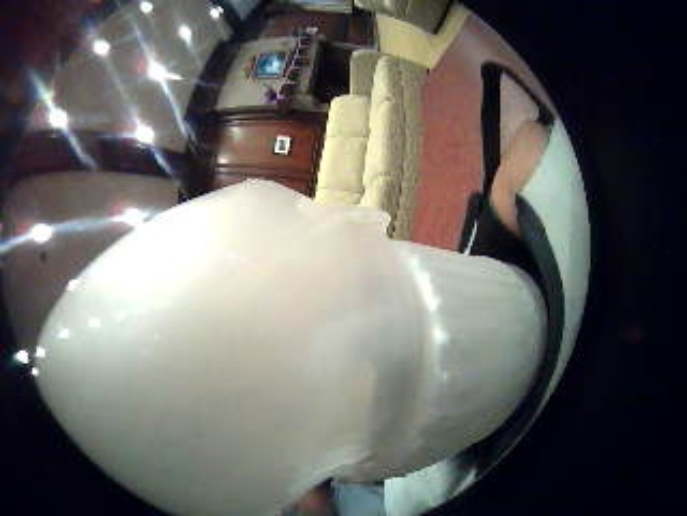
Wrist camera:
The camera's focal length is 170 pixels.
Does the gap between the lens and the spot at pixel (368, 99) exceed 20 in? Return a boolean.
true
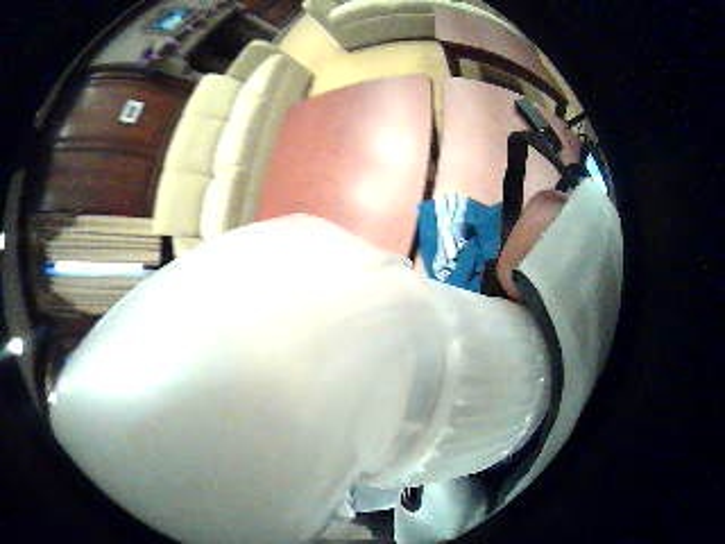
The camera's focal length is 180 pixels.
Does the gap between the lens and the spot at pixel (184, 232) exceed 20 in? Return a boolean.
true
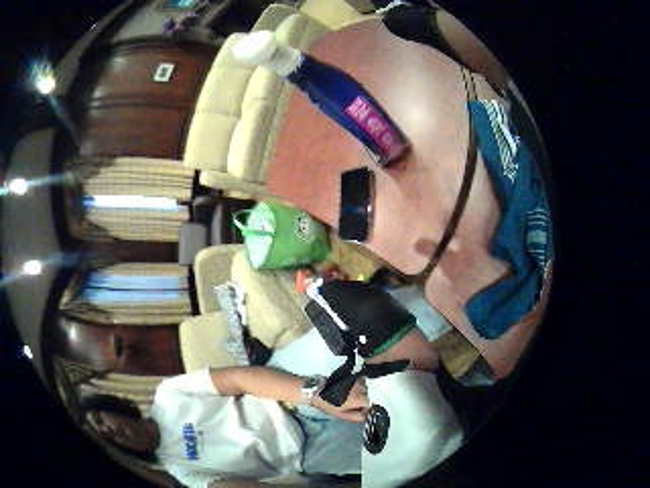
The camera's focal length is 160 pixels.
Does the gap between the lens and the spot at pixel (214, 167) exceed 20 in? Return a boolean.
true
